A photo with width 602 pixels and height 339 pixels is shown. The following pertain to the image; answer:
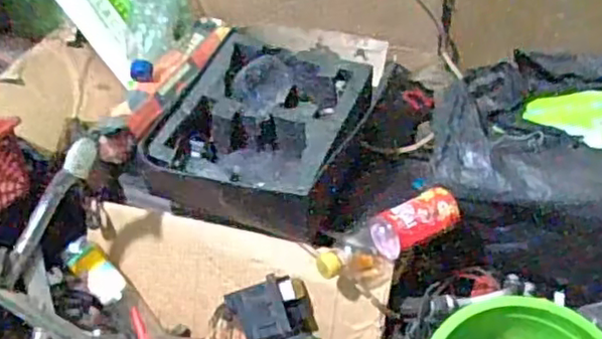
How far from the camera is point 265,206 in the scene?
2.585 feet

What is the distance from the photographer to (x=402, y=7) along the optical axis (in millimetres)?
1010

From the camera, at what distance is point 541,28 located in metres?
0.96

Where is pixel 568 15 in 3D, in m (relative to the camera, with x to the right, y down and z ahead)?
(0.391, -0.225, 0.954)

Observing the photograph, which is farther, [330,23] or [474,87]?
[330,23]

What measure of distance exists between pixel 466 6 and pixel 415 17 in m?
0.08

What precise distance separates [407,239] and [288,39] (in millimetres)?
333

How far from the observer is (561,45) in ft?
3.17

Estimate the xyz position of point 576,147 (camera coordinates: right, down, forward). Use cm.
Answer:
(35.6, -2.9, 84.3)

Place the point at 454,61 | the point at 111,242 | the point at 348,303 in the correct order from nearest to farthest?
the point at 348,303 → the point at 111,242 → the point at 454,61

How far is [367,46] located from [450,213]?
0.925 ft

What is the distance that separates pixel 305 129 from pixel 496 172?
9.57 inches

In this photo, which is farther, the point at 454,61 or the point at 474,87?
the point at 454,61

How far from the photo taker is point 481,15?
3.213 feet

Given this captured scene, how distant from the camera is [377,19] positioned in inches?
41.06

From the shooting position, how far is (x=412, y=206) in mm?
785

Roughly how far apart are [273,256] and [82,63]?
1.376ft

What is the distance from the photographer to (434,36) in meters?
1.00

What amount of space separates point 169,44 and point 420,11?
0.38 metres

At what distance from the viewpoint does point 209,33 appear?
1.01 meters

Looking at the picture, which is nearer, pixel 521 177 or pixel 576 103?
pixel 521 177

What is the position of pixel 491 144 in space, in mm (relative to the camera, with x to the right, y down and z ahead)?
(247, -32, 841)

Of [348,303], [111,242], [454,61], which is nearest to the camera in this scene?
[348,303]
